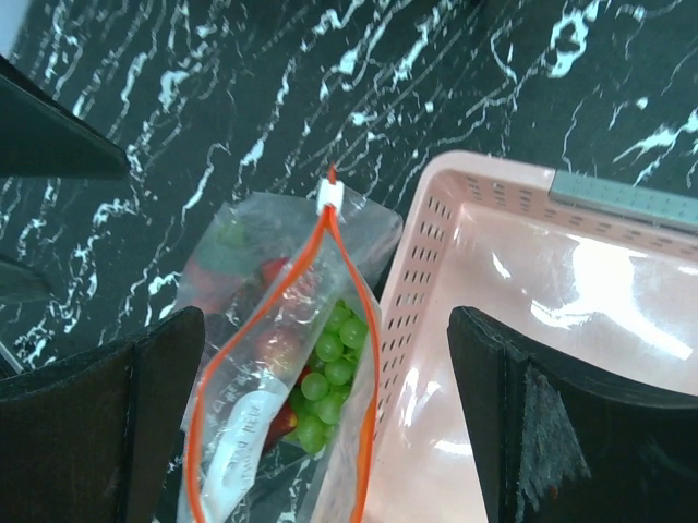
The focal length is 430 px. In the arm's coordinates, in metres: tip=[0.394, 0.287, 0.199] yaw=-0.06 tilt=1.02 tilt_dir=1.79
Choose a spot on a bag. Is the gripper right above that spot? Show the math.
Bag: pixel (316, 283)
Where the gripper would land: (427, 307)
Offset right in the picture ≈ -0.040 m
Offset up in the picture ≈ 0.014 m
Picture right, in the arm's axes = (cos(yaw), sin(yaw)) = (cos(-0.06), sin(-0.06)) = (0.998, -0.060)
Picture up, in the arm's axes = (-sin(yaw), cos(yaw)) = (0.060, 0.998)
Move = offset right · picture right + offset up · picture up = -0.040 · (0.998, -0.060) + 0.014 · (0.060, 0.998) = (-0.039, 0.016) m
Goal = tip + move = (0.394, 0.287) + (-0.039, 0.016) = (0.355, 0.303) m
Length of the move = √((-0.039)² + 0.016²) = 0.042 m
Lined up (within 0.02 m)? 0.042 ≥ 0.02, so no
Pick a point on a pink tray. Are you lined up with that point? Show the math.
Pink tray: pixel (594, 283)
Where the gripper would land: (427, 307)
Offset right in the picture ≈ 0.105 m
Offset up in the picture ≈ 0.015 m
Picture right, in the arm's axes = (cos(yaw), sin(yaw)) = (cos(-0.06), sin(-0.06)) = (0.998, -0.060)
Picture up, in the arm's axes = (-sin(yaw), cos(yaw)) = (0.060, 0.998)
Move = offset right · picture right + offset up · picture up = 0.105 · (0.998, -0.060) + 0.015 · (0.060, 0.998) = (0.106, 0.009) m
Goal = tip + move = (0.394, 0.287) + (0.106, 0.009) = (0.500, 0.296) m
Length of the move = √(0.106² + 0.009²) = 0.106 m
Lined up (within 0.02 m)? 0.106 ≥ 0.02, so no
